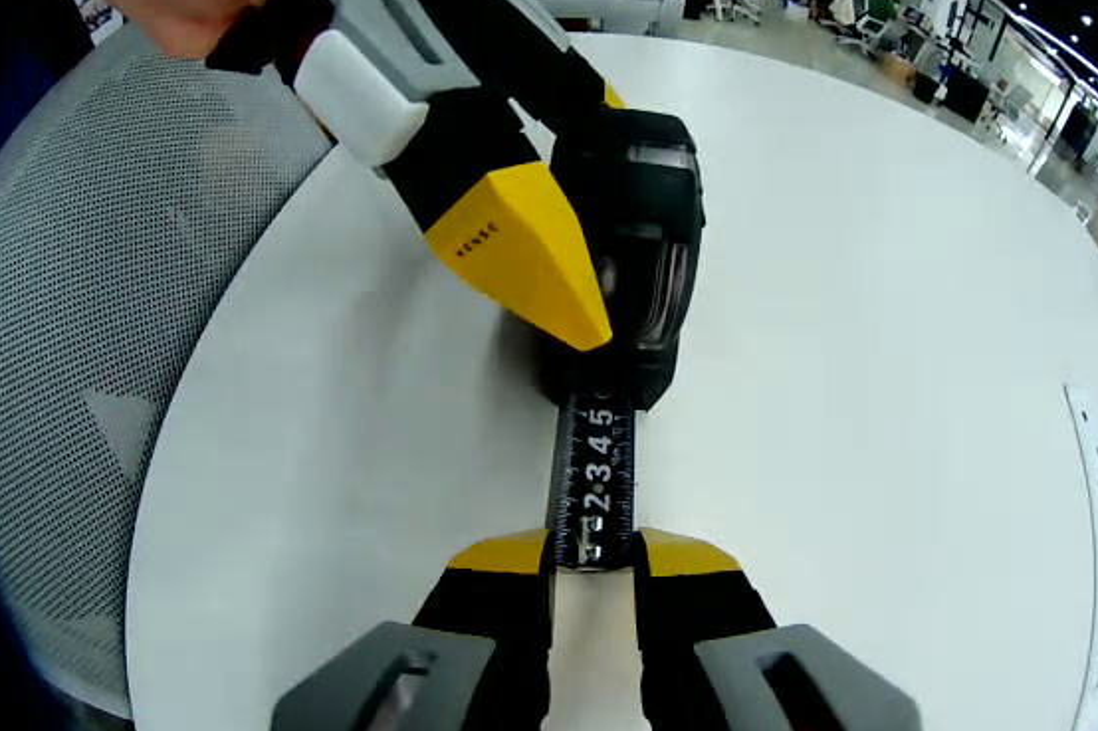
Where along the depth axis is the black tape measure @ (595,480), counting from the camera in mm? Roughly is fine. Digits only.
118
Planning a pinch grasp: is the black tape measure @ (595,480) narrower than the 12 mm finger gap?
no
